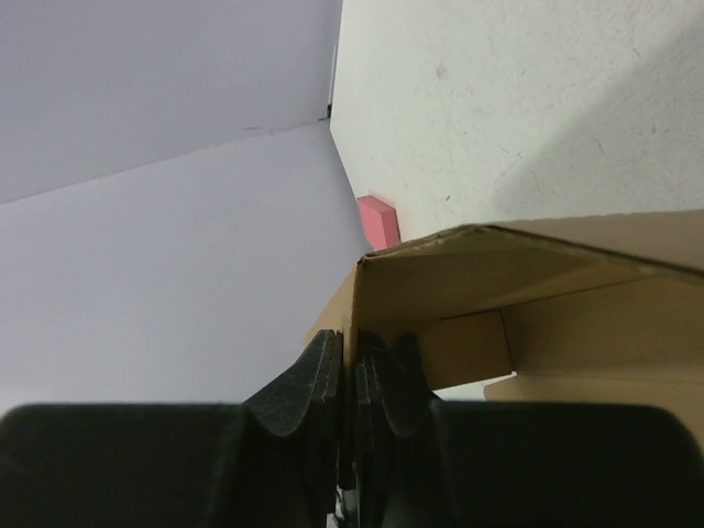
Check the distance from my fingertips to the box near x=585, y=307.
1: 0.104 m 2: 0.051 m 3: 0.431 m 4: 0.212 m
4
